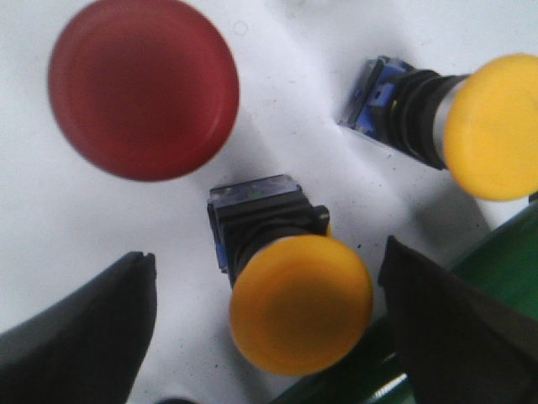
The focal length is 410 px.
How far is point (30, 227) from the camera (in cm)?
15.9
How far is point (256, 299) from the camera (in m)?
0.103
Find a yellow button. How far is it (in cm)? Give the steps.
Pixel: (301, 303)
Edge pixels: (230, 305), (371, 305)
Size in the image = 371 - 230 = 141 px
Real size ≈ 3.8 cm
Distance from the camera = focal length · real size / size in the image = 410 · 3.8 / 141 = 11.0 cm
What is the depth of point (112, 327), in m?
0.088
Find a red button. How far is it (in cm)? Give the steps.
Pixel: (145, 83)
Edge pixels: (49, 90), (238, 90)
Size in the image = 238 - 49 = 189 px
Real size ≈ 3.7 cm
Distance from the camera = focal length · real size / size in the image = 410 · 3.7 / 189 = 8.0 cm
